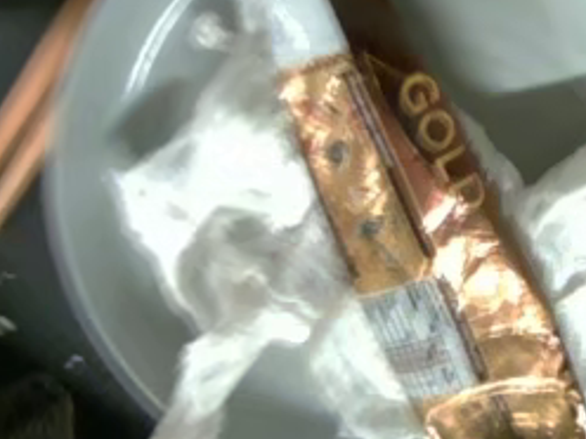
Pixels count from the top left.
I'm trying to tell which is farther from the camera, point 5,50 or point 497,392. point 5,50
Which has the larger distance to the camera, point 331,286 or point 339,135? point 331,286
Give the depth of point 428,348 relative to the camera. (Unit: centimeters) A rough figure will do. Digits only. 19
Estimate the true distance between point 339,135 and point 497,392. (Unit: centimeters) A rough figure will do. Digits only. 7
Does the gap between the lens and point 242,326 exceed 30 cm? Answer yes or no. No
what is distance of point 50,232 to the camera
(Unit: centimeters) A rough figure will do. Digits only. 24
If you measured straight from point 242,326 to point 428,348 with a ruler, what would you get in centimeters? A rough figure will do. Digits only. 6
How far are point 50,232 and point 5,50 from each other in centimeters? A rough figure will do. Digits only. 5
